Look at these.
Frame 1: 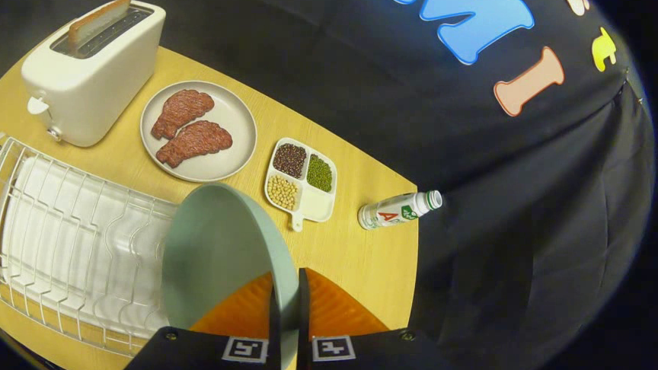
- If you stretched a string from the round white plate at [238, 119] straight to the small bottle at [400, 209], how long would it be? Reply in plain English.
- approx 36.5 centimeters
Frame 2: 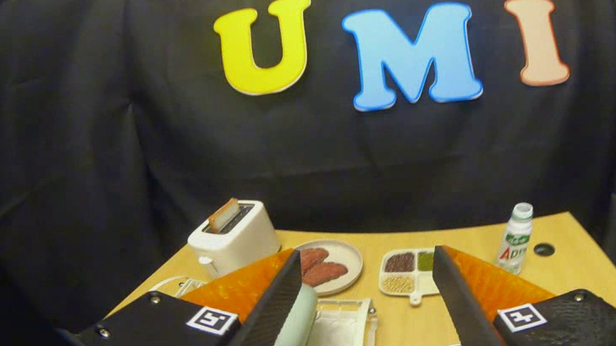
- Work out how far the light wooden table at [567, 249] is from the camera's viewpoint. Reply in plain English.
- 40.0 centimeters, roughly.
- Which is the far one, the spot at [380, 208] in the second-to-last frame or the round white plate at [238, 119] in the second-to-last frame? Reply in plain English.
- The spot at [380, 208] in the second-to-last frame is deeper.
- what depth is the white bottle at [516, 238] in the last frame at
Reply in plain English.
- About 36.0 centimeters.
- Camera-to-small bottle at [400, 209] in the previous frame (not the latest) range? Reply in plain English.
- I'd say 47.1 centimeters.
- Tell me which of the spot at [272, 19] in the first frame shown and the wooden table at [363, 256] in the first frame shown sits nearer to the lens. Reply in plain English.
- The spot at [272, 19] in the first frame shown is the nearer one.
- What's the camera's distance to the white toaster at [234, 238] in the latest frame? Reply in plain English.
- Maybe 55.9 centimeters.
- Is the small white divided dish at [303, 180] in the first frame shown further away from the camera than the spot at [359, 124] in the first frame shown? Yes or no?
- No
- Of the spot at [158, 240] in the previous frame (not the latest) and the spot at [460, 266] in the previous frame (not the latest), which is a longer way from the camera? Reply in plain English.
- My answer is the spot at [460, 266] in the previous frame (not the latest).
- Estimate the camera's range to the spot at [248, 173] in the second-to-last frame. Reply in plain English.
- Estimated at 42.2 centimeters.
